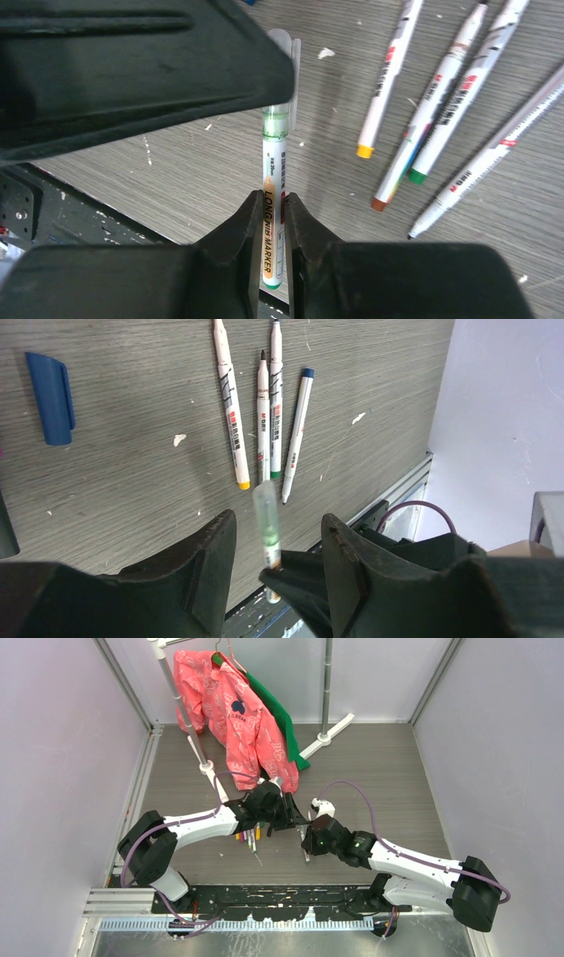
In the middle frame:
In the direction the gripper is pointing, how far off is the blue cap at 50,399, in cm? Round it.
About 3 cm along the axis.
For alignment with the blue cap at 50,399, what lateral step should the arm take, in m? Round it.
Just about 0.10 m left.
